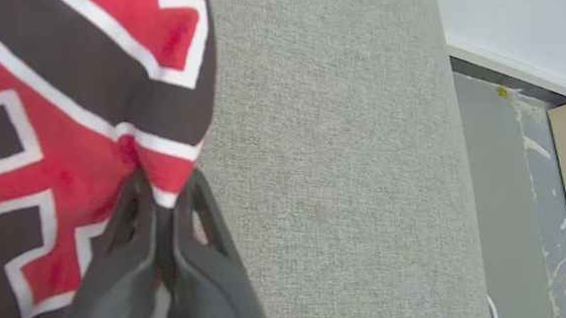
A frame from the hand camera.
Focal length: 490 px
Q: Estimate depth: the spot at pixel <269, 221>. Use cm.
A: Around 19.7cm.
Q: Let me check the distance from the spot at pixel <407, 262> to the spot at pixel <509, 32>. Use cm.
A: About 66.2cm.
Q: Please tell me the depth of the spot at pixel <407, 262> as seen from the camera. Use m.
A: Its depth is about 0.245m.
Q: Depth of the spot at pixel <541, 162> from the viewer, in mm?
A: Somewhere near 1047mm.
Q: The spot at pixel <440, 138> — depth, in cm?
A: Close to 29.3cm.
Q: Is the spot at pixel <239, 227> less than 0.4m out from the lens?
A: Yes.
